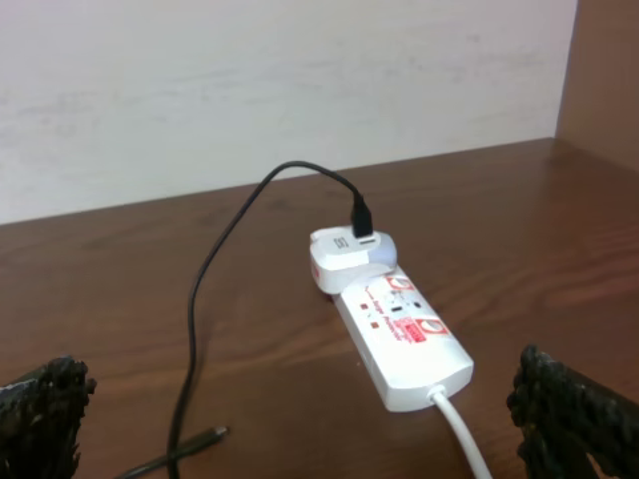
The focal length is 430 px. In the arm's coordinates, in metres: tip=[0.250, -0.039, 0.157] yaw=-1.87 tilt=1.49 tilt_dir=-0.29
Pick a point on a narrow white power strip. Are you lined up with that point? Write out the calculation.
Narrow white power strip: pixel (393, 331)
Where the gripper would land, going straight down: below the picture
Offset right in the picture ≈ 0.056 m
Offset up in the picture ≈ 0.170 m
Picture right, in the arm's axes = (cos(yaw), sin(yaw)) = (cos(-1.87), sin(-1.87)) = (-0.295, -0.956)
Picture up, in the arm's axes = (-sin(yaw), cos(yaw)) = (0.956, -0.295)
Move = offset right × picture right + offset up × picture up = 0.056 × (-0.295, -0.956) + 0.170 × (0.956, -0.295) = (0.146, -0.104) m
New position = tip + move = (0.250, -0.039) + (0.146, -0.104) = (0.396, -0.143) m
Distance to move = √(0.146² + (-0.104)²) = 0.179 m
Lined up (within 0.02 m)? 0.179 ≥ 0.02, so no
